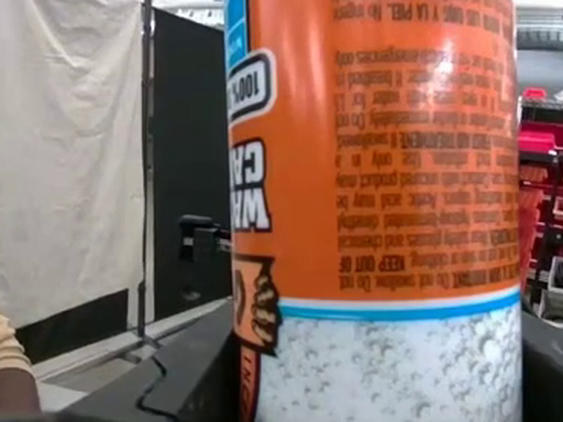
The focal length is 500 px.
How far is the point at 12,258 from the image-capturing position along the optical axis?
6.303 ft

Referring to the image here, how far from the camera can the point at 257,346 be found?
0.07 m

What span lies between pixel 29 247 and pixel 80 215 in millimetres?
259

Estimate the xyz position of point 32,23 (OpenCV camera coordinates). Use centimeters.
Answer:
(-93.0, -70.3, 192.2)

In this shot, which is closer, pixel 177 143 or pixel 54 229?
pixel 54 229

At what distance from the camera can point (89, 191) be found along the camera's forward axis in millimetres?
2204

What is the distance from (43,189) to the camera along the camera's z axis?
2.02 m

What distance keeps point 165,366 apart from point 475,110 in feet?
0.18

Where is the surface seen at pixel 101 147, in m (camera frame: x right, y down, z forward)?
(-0.794, -0.282, 2.241)

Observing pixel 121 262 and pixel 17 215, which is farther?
pixel 121 262

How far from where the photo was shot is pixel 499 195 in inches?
2.68

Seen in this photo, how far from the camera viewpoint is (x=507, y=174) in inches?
2.77

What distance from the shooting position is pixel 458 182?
0.212 ft

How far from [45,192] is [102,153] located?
13.14 inches

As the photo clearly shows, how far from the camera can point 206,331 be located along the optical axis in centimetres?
8.4

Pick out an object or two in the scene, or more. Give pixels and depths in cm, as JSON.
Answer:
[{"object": "orange-and-white sealant tube", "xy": [377, 182], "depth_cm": 6.4}]

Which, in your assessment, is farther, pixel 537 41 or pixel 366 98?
pixel 537 41

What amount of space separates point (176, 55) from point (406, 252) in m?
2.66
